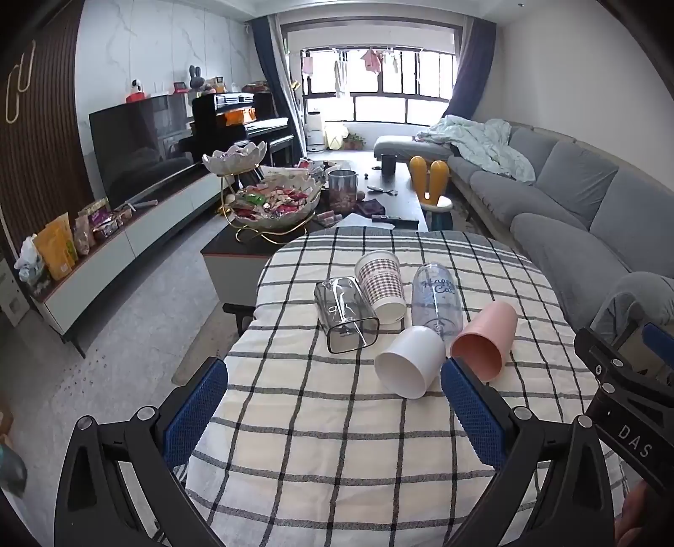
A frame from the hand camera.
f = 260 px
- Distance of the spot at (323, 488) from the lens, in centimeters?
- I'd estimate 19.8cm.
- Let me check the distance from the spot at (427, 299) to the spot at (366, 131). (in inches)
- It's about 187.4in.
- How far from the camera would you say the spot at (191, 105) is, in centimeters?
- The spot at (191, 105) sits about 170.8cm away.
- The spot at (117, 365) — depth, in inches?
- Its depth is about 32.9in.
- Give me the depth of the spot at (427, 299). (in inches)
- It's 12.9in away.
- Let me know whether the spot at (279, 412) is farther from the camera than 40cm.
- No.
